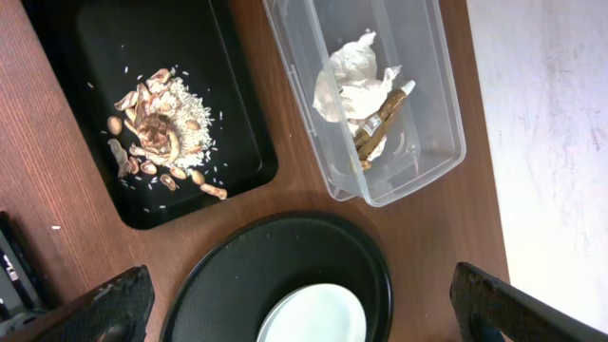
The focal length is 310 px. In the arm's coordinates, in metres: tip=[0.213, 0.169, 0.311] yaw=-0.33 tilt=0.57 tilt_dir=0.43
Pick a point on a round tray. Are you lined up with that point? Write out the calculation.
Round tray: at (300, 250)
Where the gripper would land: (195, 180)
Offset right in the picture ≈ 0.148 m
Offset up in the picture ≈ -0.108 m
Picture right, in the arm's axes = (cos(yaw), sin(yaw)) = (cos(-0.33), sin(-0.33)) = (0.946, -0.324)
Picture up, in the arm's axes = (-sin(yaw), cos(yaw)) = (0.324, 0.946)
Move = offset right × picture right + offset up × picture up = 0.148 × (0.946, -0.324) + (-0.108) × (0.324, 0.946) = (0.105, -0.150) m
Goal = tip + move = (0.213, 0.169) + (0.105, -0.150) = (0.318, 0.019) m
Length of the move = √(0.105² + (-0.150)²) = 0.183 m
Lined up (within 0.02 m)? 0.183 ≥ 0.02, so no
